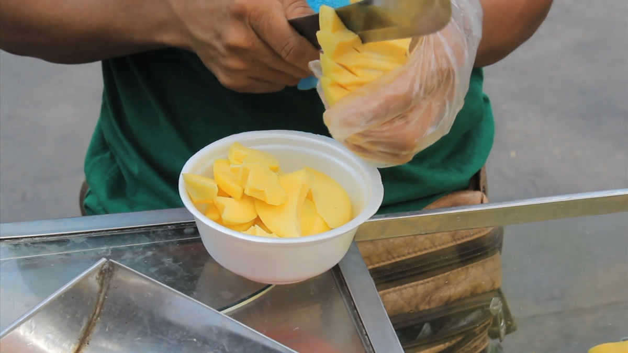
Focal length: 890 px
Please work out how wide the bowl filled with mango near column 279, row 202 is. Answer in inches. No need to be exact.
Somewhere near 6 inches.

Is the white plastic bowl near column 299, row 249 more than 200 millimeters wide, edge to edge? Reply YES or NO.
NO

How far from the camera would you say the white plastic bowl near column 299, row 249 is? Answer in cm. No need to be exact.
Maybe 68 centimeters.

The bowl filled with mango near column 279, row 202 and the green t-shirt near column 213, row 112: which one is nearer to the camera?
The bowl filled with mango, by the look of it.

